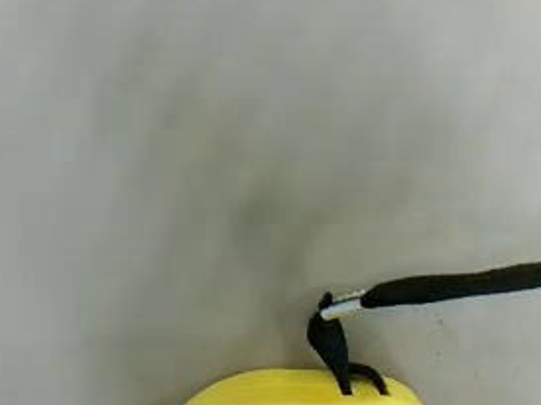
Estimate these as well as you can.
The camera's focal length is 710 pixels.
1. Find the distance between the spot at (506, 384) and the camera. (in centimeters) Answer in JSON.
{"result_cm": 14.8}
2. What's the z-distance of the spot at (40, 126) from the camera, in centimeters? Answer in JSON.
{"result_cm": 13.1}
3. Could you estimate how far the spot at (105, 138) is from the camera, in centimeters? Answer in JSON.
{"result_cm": 13.3}
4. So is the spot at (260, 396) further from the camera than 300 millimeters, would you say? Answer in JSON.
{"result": false}
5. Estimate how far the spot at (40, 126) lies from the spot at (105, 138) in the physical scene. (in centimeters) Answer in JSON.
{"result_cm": 1.3}
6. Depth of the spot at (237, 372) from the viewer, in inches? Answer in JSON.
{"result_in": 5.6}
